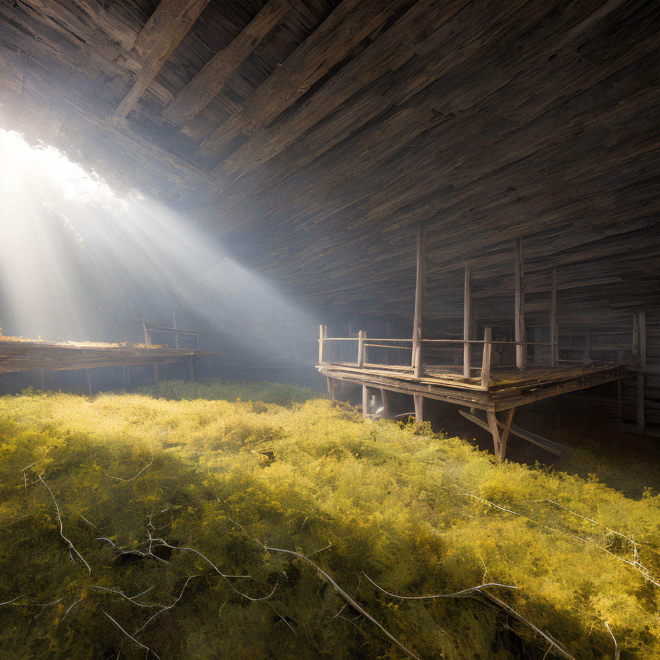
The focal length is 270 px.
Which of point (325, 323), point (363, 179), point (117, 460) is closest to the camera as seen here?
point (117, 460)

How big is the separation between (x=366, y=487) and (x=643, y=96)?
566 centimetres

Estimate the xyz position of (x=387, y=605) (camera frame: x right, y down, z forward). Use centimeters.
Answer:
(46, 224, 219)

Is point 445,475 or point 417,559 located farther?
point 445,475

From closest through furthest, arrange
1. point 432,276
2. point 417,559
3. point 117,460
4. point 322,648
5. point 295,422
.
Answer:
point 322,648 < point 417,559 < point 117,460 < point 295,422 < point 432,276

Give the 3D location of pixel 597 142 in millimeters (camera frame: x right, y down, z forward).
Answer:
(3717, -2604, 3741)

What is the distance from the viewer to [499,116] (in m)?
3.40

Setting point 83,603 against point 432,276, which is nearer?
point 83,603

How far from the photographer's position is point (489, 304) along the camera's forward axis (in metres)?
11.5

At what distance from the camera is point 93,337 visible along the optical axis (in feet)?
64.4

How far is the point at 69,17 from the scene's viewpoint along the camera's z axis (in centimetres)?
251

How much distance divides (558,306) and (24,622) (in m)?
15.2

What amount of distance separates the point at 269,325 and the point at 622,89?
21339mm

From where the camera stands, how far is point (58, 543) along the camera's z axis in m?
2.60

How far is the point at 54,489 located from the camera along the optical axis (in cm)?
316

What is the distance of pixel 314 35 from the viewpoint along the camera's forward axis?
259 centimetres

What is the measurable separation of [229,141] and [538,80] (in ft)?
12.9

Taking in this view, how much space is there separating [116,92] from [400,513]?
6.23m

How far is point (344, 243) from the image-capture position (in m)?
7.62

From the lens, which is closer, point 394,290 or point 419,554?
point 419,554

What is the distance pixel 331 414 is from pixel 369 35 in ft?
22.3

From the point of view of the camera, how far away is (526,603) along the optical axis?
222cm

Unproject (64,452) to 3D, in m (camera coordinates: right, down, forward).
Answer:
(-3.87, 1.79, 3.92)
